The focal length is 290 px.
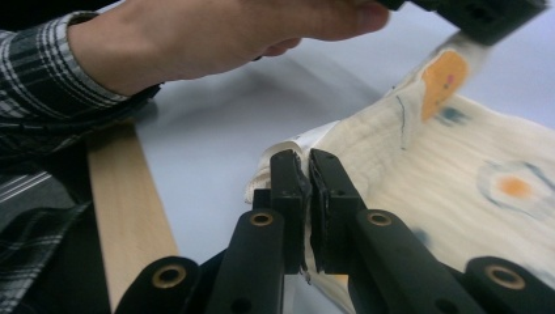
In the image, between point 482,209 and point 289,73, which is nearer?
point 482,209

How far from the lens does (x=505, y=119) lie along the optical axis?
6.60 inches

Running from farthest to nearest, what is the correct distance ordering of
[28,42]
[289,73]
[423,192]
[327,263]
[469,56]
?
[289,73]
[28,42]
[423,192]
[469,56]
[327,263]

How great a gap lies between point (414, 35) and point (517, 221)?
0.160 metres

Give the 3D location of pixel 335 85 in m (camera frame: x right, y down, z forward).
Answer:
(0.044, -0.053, 0.212)

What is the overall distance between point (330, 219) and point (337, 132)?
0.212 ft

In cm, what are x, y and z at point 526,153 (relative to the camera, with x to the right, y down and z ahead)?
(13.7, -0.2, 15.5)

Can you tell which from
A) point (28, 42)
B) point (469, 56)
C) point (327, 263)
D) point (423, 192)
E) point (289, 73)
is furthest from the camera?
point (289, 73)

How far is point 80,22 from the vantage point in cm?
17.3

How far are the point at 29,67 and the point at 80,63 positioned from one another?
1.14 inches

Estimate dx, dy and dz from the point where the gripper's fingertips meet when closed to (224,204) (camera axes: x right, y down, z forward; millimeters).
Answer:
(-40, 22, 58)

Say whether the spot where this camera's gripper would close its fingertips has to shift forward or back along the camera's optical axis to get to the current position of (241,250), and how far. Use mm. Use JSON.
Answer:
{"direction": "back", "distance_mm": 54}

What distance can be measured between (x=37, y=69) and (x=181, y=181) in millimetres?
105

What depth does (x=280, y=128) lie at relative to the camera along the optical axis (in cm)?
19.6

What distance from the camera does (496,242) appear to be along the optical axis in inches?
5.16

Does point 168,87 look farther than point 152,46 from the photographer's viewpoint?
Yes

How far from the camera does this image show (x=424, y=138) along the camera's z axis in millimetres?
170

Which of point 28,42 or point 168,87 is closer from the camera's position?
point 28,42

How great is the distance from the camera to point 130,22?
0.528 ft

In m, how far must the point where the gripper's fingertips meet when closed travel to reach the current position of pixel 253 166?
0.073

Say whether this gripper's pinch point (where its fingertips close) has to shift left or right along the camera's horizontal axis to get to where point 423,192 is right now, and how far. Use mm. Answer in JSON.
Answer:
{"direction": "right", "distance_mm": 66}

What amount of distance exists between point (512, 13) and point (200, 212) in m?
0.174

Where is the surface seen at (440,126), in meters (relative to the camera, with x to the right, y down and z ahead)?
(0.101, -0.019, 0.175)

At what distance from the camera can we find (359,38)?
240 mm

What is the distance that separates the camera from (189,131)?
0.690ft

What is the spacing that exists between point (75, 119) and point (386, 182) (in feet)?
0.668

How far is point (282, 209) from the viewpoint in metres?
0.076
